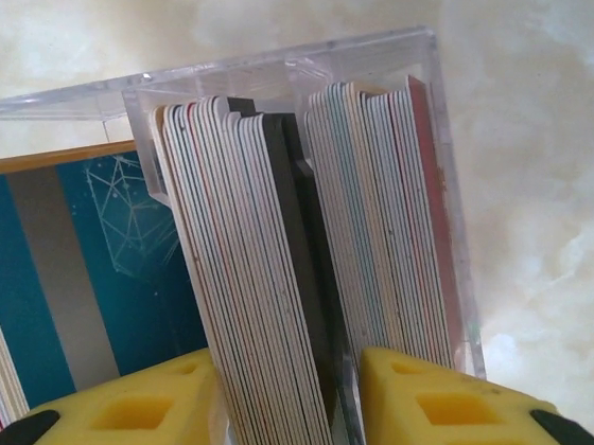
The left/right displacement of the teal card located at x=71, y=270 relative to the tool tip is 42 millimetres to the left.
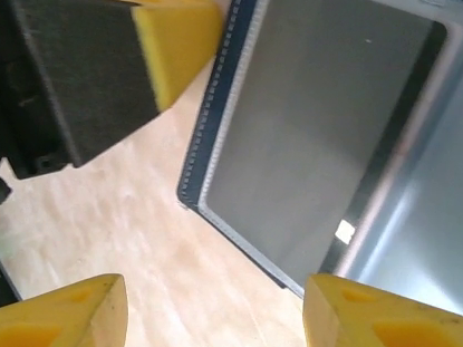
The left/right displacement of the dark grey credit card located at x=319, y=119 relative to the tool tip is 31 millimetres to the right.
